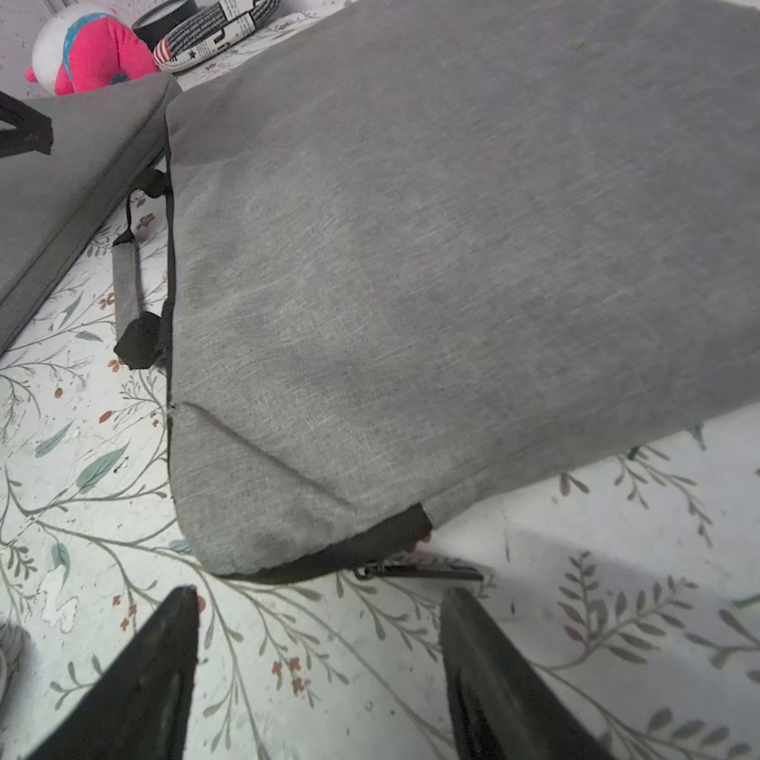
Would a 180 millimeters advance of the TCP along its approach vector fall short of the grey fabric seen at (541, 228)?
No
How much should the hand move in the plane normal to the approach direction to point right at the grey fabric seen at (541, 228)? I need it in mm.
In the gripper's frame, pointing the fingers straight at the grey fabric seen at (541, 228) calls for a shift of 76 millimeters right and 64 millimeters up.
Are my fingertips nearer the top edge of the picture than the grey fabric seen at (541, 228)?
No.
